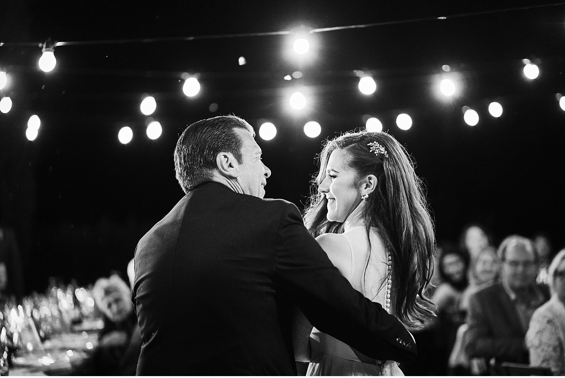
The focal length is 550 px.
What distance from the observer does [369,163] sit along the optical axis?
1802 mm

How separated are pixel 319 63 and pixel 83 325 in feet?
12.3

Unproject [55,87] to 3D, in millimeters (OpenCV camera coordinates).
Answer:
(-1343, -602, 3260)

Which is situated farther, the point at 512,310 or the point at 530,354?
the point at 512,310

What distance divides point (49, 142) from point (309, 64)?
171cm

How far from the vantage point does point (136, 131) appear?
121 inches

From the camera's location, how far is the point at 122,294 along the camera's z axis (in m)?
4.31

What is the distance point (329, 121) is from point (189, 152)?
3.31ft

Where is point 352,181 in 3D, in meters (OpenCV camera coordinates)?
(0.23, -0.03, 1.80)

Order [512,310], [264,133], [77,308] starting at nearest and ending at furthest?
[264,133] < [512,310] < [77,308]

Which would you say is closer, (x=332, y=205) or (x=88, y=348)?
(x=332, y=205)

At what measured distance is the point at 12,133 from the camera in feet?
10.8

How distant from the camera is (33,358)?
337cm

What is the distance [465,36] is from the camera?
288 centimetres

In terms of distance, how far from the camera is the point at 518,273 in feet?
12.6

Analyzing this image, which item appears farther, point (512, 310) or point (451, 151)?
point (512, 310)

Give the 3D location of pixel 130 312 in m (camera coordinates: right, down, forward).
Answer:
(-1.22, 0.99, 4.41)

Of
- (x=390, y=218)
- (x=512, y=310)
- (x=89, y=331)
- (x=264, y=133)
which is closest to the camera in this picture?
(x=390, y=218)

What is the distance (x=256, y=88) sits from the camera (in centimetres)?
292

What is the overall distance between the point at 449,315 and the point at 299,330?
146 inches

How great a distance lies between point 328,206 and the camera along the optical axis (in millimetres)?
1863

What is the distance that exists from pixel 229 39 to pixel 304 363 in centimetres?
189

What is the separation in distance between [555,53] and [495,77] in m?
0.33
